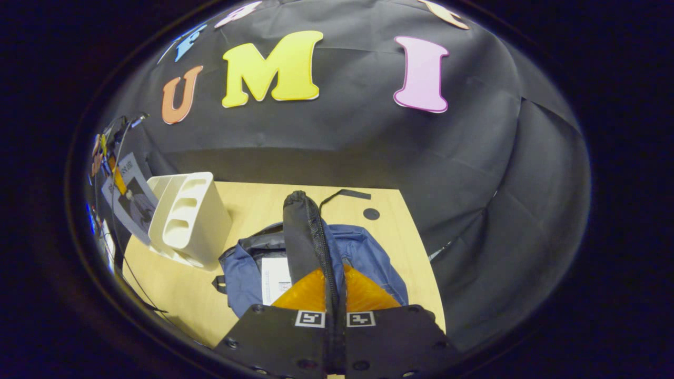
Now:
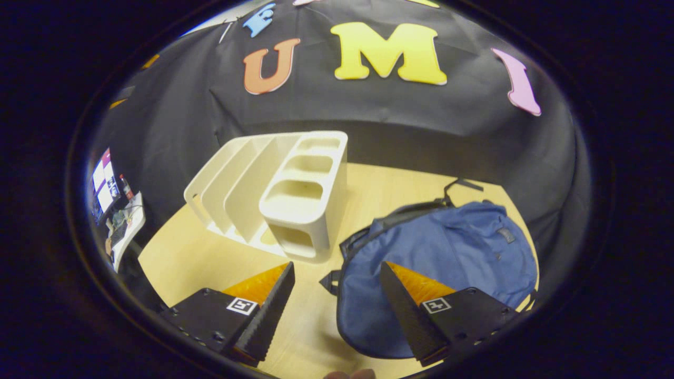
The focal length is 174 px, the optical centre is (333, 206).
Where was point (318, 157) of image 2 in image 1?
[189, 199]
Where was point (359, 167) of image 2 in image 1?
[250, 187]
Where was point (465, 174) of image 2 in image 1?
[353, 182]
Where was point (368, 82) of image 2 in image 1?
[249, 107]
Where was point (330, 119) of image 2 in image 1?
[219, 148]
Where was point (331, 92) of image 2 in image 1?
[221, 121]
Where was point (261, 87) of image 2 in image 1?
[173, 117]
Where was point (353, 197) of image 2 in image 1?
[236, 219]
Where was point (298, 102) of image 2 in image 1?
[198, 132]
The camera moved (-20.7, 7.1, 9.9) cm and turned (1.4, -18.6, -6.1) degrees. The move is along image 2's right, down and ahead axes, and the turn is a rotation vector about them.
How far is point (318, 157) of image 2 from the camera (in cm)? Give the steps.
Match in image 1: (189, 199)
Lens distortion: too large to triangulate
Depth ≈ 35.4 cm
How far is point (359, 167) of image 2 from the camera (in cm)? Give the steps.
Match in image 1: (250, 187)
Lens distortion: too large to triangulate
Depth ≈ 64.4 cm
